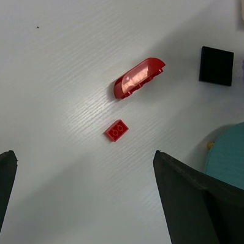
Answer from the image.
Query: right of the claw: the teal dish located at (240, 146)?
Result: yes
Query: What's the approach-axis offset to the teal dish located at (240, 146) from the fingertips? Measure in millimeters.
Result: 65
